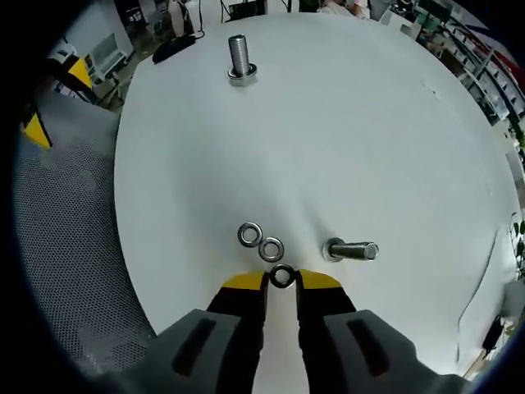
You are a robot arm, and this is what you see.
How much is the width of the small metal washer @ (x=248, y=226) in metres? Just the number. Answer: 0.019
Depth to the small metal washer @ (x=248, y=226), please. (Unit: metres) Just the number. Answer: 0.135
